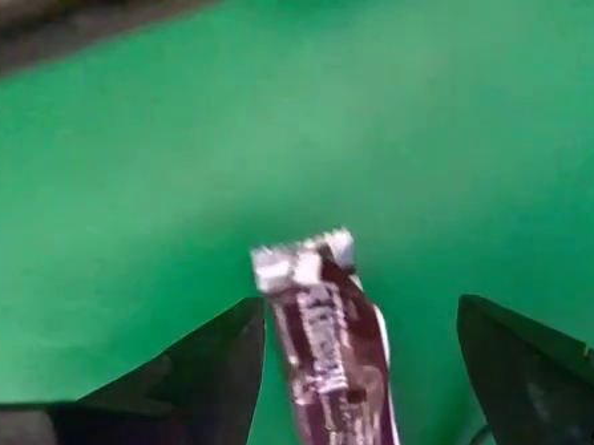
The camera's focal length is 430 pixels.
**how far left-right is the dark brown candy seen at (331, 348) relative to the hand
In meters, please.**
left: 0.009

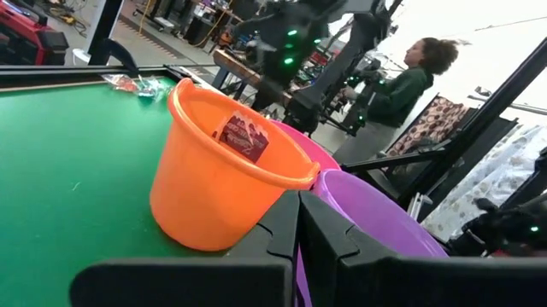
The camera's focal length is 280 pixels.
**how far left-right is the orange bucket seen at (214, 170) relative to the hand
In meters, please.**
left: 0.061

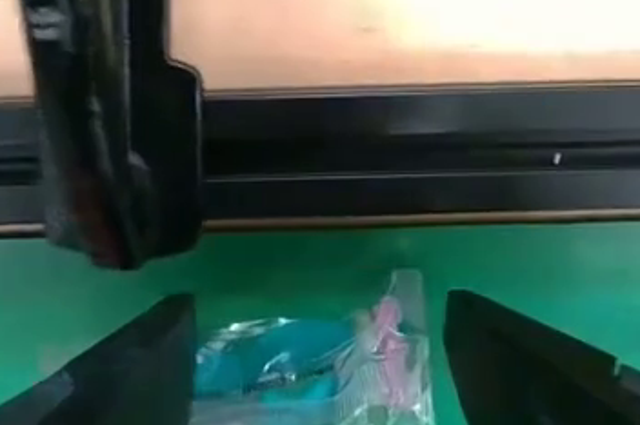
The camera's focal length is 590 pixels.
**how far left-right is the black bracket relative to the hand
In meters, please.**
left: 0.033

